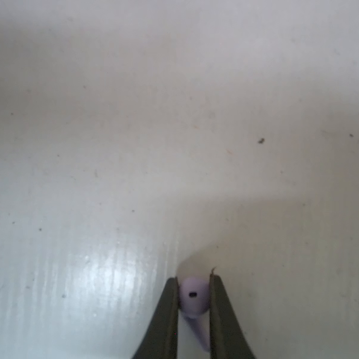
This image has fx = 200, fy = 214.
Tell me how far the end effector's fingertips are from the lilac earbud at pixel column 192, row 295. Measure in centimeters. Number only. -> 0.3
